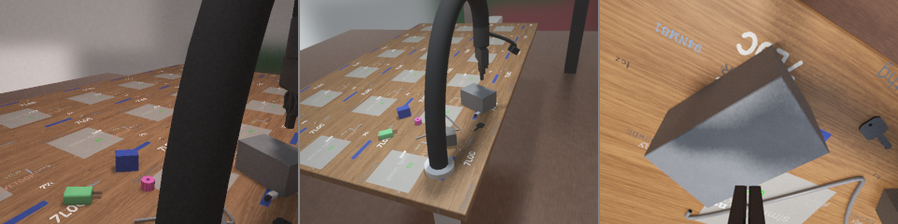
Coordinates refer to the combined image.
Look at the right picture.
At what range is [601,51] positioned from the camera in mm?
212

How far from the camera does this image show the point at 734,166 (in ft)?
0.638

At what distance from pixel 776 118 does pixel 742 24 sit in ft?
0.289

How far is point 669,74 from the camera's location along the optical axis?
0.736ft

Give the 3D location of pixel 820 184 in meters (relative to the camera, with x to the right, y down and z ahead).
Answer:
(0.095, 0.095, 0.310)

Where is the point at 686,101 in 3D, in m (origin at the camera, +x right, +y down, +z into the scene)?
(-0.060, -0.010, 0.229)

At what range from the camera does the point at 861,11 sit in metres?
1.012

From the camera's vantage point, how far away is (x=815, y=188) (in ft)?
1.008

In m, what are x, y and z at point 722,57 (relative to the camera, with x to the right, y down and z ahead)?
(-0.024, -0.050, 0.215)

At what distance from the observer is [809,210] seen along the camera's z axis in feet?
1.114

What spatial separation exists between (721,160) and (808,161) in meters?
0.071

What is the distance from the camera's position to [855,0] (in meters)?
0.990

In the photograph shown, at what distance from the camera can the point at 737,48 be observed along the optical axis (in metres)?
0.211

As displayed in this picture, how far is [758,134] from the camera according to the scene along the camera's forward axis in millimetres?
176

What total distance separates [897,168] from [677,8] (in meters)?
0.307

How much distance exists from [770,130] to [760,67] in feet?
0.163

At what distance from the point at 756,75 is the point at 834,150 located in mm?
157
